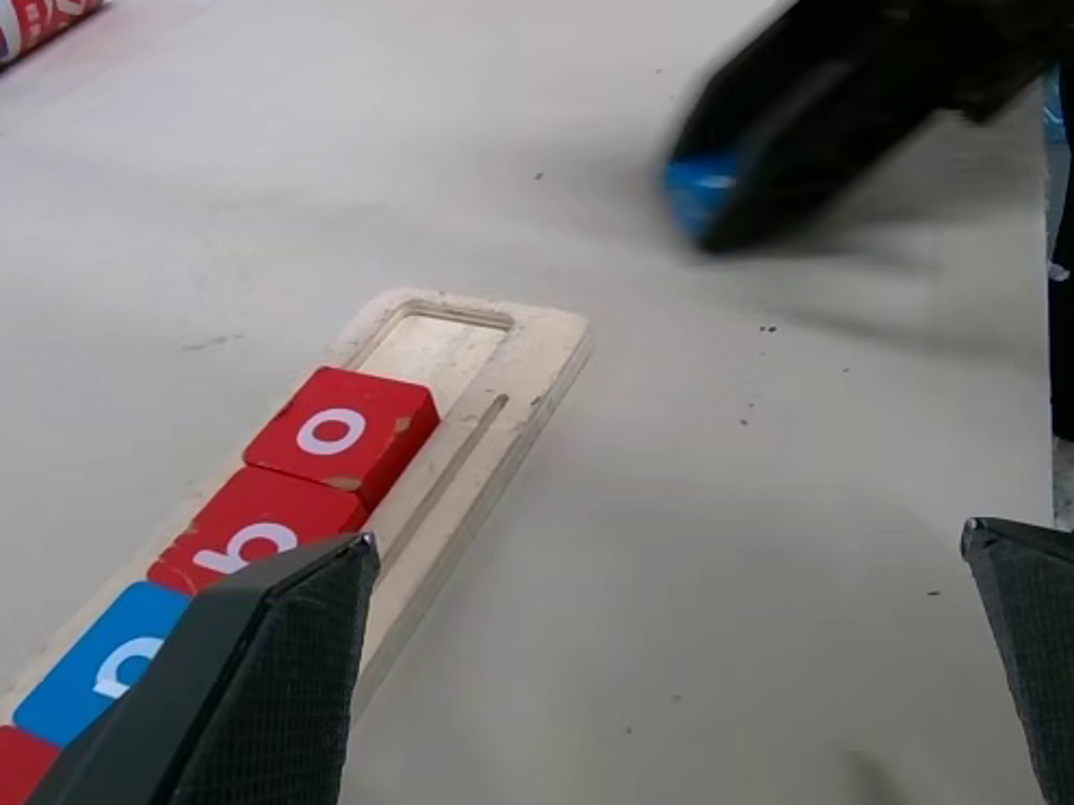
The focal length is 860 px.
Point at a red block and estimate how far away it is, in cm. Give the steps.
Location: (263, 513)
Edge pixels: (163, 552), (330, 487)
Span in pixels = √((330 − 163)² + (552 − 487)²) = 179 px
Real span ≈ 3.3 cm
Depth = focal length × real span ÷ span in pixels = 860 × 3.3 ÷ 179 = 15.9 cm
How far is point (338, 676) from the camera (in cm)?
9.1
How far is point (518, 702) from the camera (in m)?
0.142
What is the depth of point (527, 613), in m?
0.154
